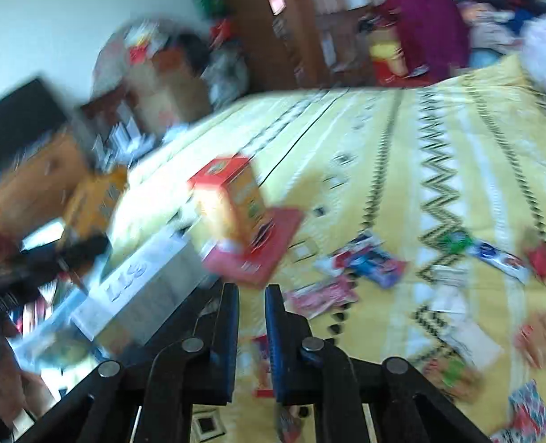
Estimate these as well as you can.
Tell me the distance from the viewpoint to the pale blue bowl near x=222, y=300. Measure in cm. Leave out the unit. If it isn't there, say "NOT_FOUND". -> NOT_FOUND
If I drew a straight line from the spot at x=345, y=192 to the flat red packet near x=265, y=247, how long would it be, in cm? Leave out the unit. If it isn't there, say "NOT_FOUND". -> 19.4
